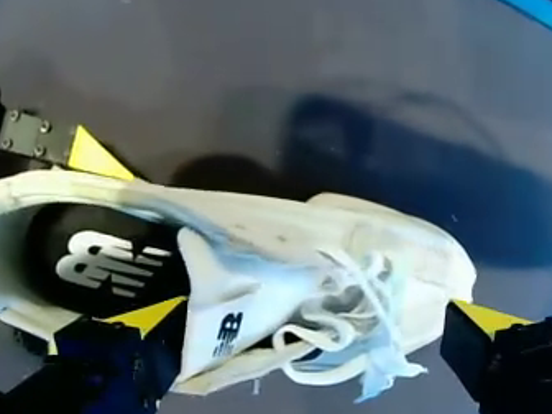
Depth order question: does pixel (319,23) come after pixel (81,301) going away from the camera? (Y/N)
Answer:
Y.
Please tell me the depth of pixel (276,115) as seen from the camera. I need it in centimeters.
Answer:
22.0 cm.
Work out how far pixel (283,7) is from the camera's viewpoint. I need it in centimeters.
Answer:
21.9 cm.
How far apart, point to point, are pixel (319,23) and pixel (311,73) (centimeters)?
Answer:
4.2 cm.
Say the depth of pixel (400,174). I need it in centimeters.
Answer:
24.1 cm.
